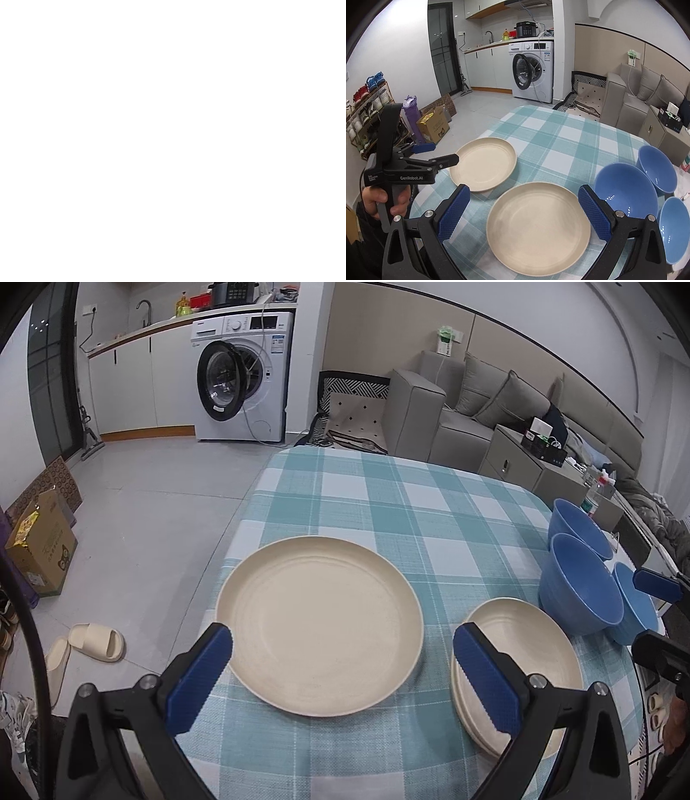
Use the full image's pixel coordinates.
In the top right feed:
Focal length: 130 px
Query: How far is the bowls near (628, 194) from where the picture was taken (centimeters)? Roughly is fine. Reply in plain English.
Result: Roughly 23cm.
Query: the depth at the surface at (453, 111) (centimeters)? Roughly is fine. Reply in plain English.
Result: It's 161cm away.
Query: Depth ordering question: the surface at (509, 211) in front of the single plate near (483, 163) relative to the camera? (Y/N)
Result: Y
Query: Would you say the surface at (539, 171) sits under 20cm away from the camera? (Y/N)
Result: N
